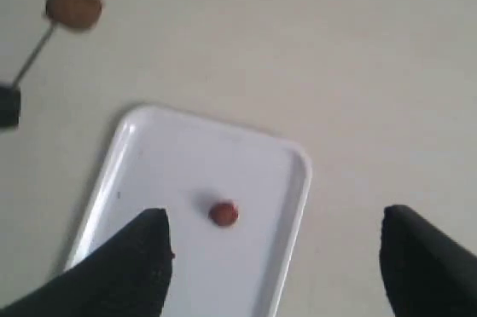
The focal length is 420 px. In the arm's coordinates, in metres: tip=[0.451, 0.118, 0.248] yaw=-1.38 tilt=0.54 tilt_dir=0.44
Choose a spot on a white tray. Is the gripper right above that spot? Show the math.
White tray: pixel (177, 162)
Going straight down, the gripper lands at: (309, 205)
Offset right in the image ≈ -0.128 m
Offset up in the image ≈ 0.038 m
Image right, in the arm's axes = (cos(yaw), sin(yaw)) = (cos(-1.38), sin(-1.38)) = (0.190, -0.982)
Image up, in the arm's axes = (-sin(yaw), cos(yaw)) = (0.982, 0.190)
Move = offset right · image right + offset up · image up = -0.128 · (0.190, -0.982) + 0.038 · (0.982, 0.190) = (0.013, 0.133) m
Target = tip + move = (0.451, 0.118) + (0.013, 0.133) = (0.464, 0.251) m
Distance to move = √(0.013² + 0.133²) = 0.134 m
Lined up (within 0.02 m)? 0.134 ≥ 0.02, so no
